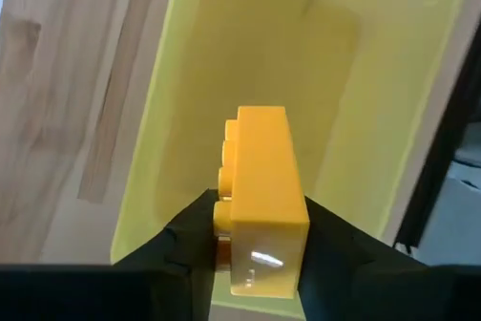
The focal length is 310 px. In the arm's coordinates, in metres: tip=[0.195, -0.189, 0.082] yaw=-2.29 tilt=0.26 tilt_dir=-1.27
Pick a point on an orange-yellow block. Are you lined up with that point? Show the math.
Orange-yellow block: pixel (263, 187)
Going straight down, the gripper lands at: (255, 205)
Offset right in the picture ≈ -0.002 m
Offset up in the picture ≈ 0.013 m
Picture right, in the arm's axes = (cos(yaw), sin(yaw)) = (cos(-2.29), sin(-2.29)) = (-0.659, -0.752)
Picture up, in the arm's axes = (-sin(yaw), cos(yaw)) = (0.752, -0.659)
Move = offset right × picture right + offset up × picture up = -0.002 × (-0.659, -0.752) + 0.013 × (0.752, -0.659) = (0.011, -0.007) m
Goal = tip + move = (0.195, -0.189) + (0.011, -0.007) = (0.206, -0.196) m
Distance to move = √(0.011² + (-0.007)²) = 0.013 m
Lined up (within 0.02 m)? 0.013 < 0.02, so yes
